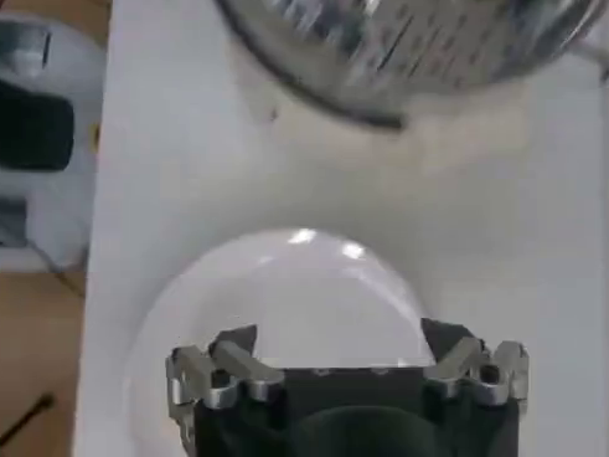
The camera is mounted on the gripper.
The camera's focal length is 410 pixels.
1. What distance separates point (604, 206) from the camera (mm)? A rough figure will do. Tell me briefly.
Somewhere near 477 mm.
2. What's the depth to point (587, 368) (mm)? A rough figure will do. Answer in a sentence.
Its depth is about 459 mm.
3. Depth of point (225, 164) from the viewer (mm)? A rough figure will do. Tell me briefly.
Looks like 446 mm.
